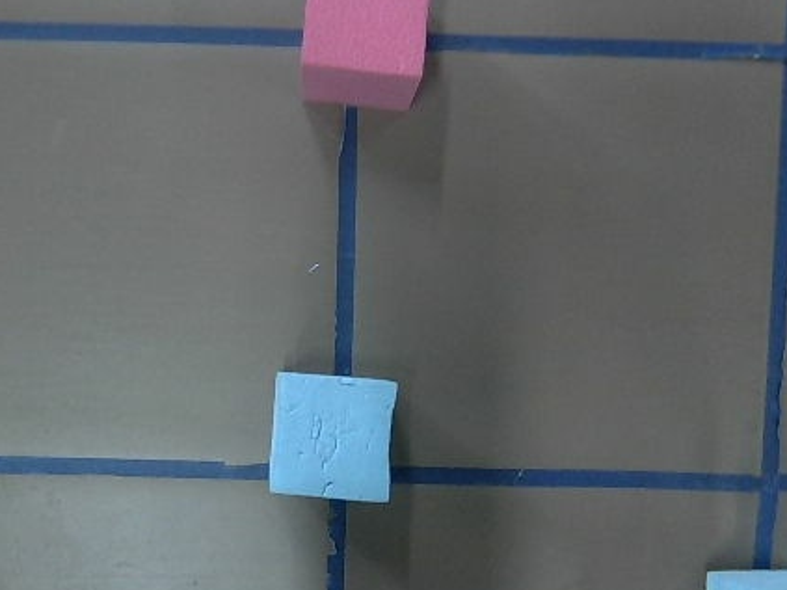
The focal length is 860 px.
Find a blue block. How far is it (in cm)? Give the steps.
Pixel: (330, 451)
Opposite edges: (327, 498), (337, 375)
Span in pixels = sqrt((337 - 327)^2 + (498 - 375)^2) = 123 px
Real span ≈ 6.0 cm
Depth = focal length * real span / span in pixels = 860 * 6.0 / 123 = 42.0 cm
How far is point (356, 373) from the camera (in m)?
0.47
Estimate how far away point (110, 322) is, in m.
0.47
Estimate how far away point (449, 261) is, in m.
0.47
